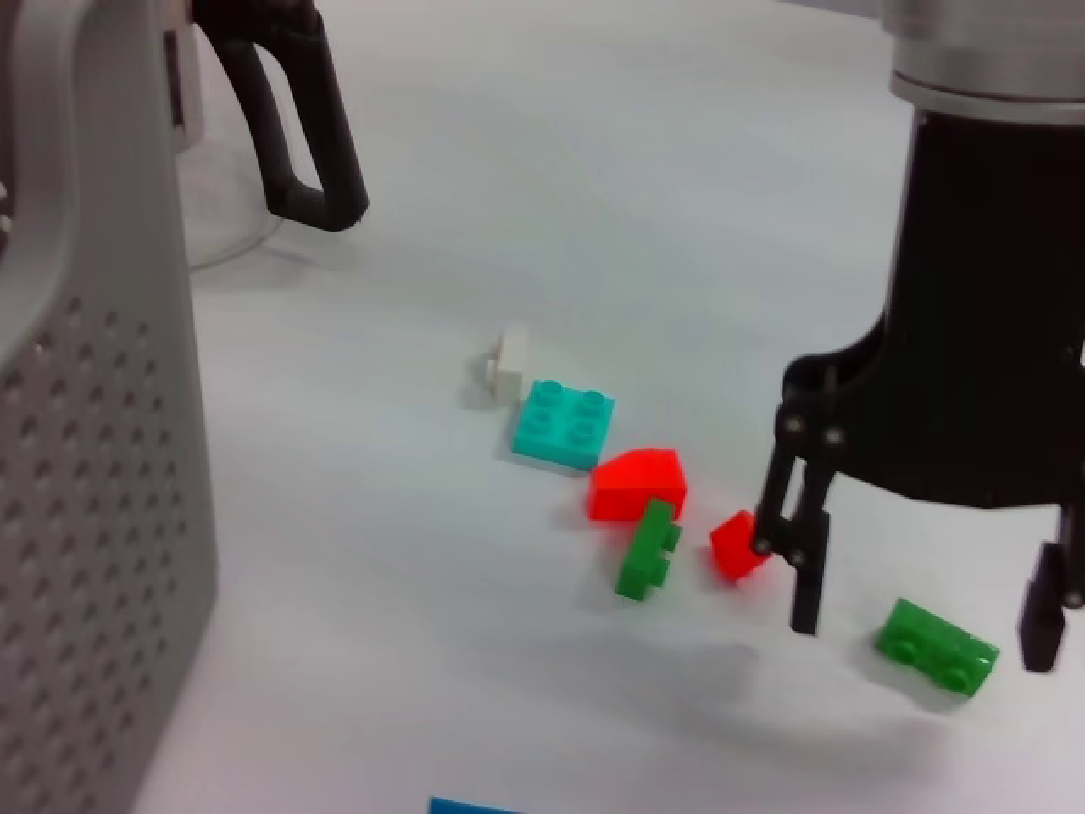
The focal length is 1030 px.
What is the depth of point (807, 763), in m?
0.288
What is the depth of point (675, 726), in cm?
29.2
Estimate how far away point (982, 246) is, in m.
0.211
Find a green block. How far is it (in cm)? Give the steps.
Position in the image: (936, 645)
Edges: (922, 674), (949, 623)
Span in pixels = √((949 - 922)² + (674 - 623)²) = 58 px
True span ≈ 1.7 cm
Distance = focal length · true span / span in pixels = 1030 · 1.7 / 58 = 30.2 cm
